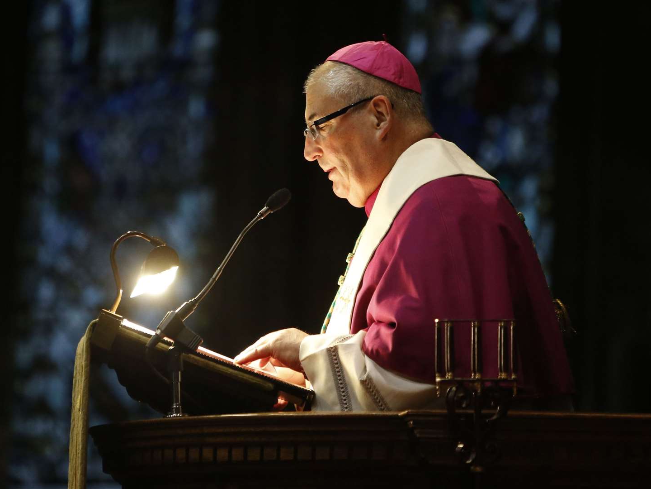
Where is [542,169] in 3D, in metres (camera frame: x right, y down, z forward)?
(1.29, -0.44, 13.11)

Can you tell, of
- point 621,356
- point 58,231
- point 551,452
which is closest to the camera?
point 551,452

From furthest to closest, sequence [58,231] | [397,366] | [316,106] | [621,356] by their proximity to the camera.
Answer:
[58,231] → [621,356] → [316,106] → [397,366]

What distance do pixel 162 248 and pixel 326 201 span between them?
685 cm

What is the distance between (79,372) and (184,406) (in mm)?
377

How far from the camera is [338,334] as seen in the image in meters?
6.23

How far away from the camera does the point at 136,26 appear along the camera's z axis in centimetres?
1442

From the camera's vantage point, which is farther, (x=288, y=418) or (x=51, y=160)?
(x=51, y=160)

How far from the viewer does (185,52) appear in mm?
14248

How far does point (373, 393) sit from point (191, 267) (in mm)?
7542

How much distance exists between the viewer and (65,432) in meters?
13.3

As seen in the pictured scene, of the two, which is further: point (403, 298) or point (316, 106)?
point (316, 106)

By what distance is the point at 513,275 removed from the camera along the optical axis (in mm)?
6583

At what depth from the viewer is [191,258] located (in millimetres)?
13451

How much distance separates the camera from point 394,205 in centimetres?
698

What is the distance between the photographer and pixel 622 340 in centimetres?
1194

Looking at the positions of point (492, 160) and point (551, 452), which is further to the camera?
point (492, 160)

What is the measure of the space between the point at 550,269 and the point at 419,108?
4901mm

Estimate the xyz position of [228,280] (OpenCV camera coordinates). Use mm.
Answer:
(-565, 209, 12824)

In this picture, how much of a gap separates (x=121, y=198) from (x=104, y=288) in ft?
2.07

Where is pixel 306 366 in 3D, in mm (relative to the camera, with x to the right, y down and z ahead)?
(-54, 344, 6215)

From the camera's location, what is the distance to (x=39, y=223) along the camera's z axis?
14.1 meters

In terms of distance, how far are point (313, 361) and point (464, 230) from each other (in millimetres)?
655
